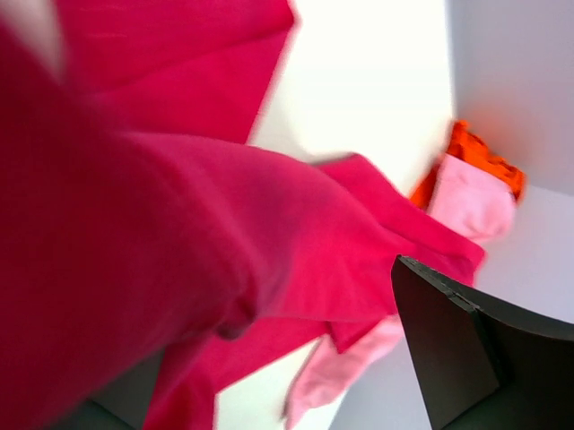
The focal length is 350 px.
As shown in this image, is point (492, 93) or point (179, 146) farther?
point (492, 93)

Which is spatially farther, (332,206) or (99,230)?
(332,206)

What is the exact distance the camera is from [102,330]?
89 millimetres

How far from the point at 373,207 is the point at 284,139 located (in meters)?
0.141

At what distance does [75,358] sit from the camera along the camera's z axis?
3.05 inches

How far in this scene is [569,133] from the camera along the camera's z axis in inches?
16.26

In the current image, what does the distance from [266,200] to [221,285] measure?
0.051 meters

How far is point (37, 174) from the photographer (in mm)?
103

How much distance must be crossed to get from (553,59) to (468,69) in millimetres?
81

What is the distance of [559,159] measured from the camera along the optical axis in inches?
18.38

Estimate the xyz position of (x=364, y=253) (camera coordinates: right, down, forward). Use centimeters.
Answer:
(6.9, 3.5, 30.3)

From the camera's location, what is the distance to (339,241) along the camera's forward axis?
266 millimetres

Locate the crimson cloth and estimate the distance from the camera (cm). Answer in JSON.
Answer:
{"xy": [161, 206], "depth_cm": 12.8}

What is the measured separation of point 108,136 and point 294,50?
112mm

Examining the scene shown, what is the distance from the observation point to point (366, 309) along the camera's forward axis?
319mm

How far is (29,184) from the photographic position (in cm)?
10.2

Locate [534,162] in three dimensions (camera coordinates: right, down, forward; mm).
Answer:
(358, -73, 498)

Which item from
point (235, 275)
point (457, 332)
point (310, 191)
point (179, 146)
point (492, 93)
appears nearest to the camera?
point (457, 332)
